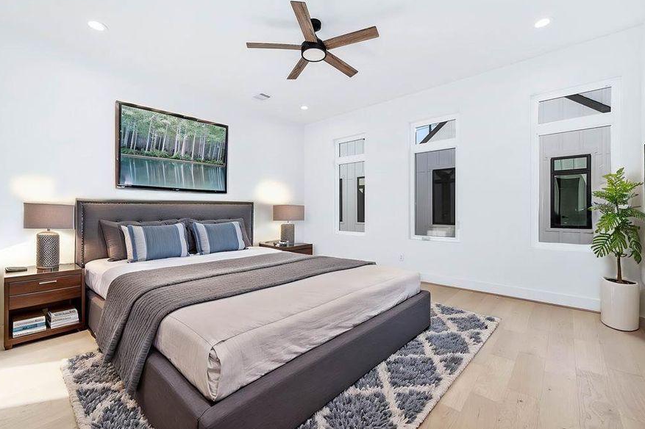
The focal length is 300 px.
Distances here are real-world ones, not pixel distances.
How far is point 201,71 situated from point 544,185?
4357mm

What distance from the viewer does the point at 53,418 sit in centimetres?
166

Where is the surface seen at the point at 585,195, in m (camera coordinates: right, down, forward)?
(2.93, -0.22, 3.30)

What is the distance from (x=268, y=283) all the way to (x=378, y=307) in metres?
0.81

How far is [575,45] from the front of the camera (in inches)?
125

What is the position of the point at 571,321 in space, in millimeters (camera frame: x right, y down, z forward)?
(2440, 1050, 2904)

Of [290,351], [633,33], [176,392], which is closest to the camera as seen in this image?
[176,392]

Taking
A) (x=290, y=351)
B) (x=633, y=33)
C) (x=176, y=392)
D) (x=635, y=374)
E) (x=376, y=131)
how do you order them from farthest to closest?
(x=376, y=131)
(x=633, y=33)
(x=635, y=374)
(x=290, y=351)
(x=176, y=392)

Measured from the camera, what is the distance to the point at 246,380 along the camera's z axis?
1.34 meters

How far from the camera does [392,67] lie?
3.59m

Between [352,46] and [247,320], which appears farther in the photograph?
[352,46]

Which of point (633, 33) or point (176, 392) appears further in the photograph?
point (633, 33)

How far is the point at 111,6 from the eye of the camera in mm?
2509

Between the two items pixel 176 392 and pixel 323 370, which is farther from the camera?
pixel 323 370

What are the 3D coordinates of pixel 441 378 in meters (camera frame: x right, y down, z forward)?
(0.78, 1.08, 1.94)

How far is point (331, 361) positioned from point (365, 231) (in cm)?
356

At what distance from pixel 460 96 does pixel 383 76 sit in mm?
1093

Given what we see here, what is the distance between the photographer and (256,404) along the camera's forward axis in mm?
1297

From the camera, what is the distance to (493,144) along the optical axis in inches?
147

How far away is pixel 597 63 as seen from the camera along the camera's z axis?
3075 mm

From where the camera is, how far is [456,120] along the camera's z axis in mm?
4108

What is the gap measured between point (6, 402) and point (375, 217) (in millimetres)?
4335

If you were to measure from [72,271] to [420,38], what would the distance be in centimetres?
405
